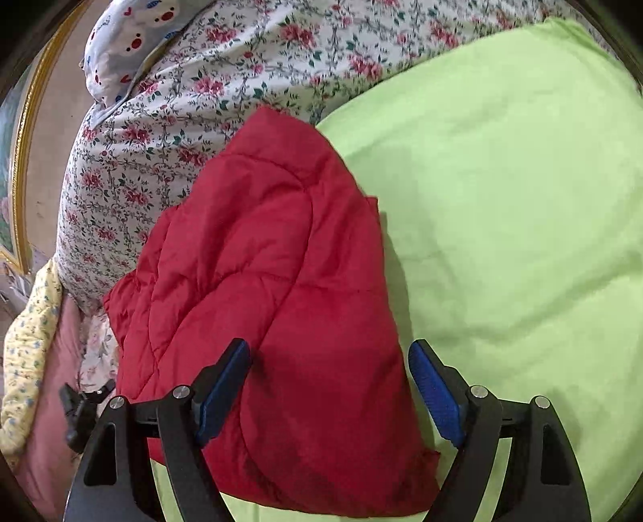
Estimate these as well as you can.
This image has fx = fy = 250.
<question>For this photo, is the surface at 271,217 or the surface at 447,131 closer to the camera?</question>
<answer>surface at 271,217</answer>
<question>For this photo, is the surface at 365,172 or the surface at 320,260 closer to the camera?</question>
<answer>surface at 320,260</answer>
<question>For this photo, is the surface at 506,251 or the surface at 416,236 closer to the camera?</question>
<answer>surface at 506,251</answer>
